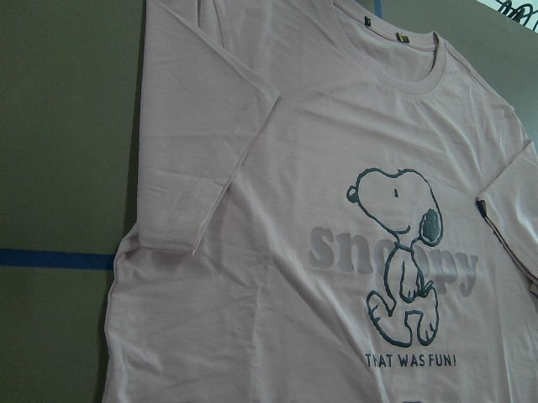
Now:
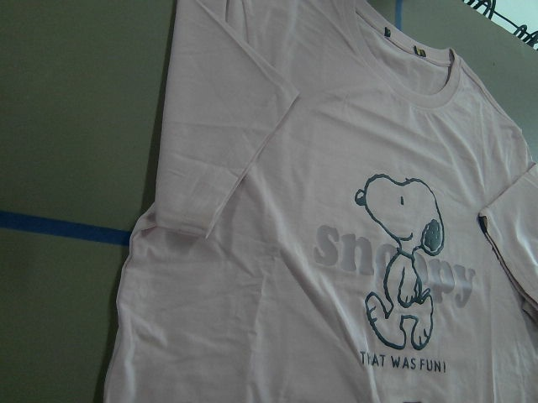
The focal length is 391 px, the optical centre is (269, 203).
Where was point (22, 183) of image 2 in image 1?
out of view
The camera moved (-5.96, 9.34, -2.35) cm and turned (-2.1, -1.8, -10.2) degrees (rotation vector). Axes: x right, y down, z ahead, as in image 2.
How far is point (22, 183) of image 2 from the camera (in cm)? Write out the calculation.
Match in image 1: out of view, so can't triangulate
Depth: about 22.2 cm
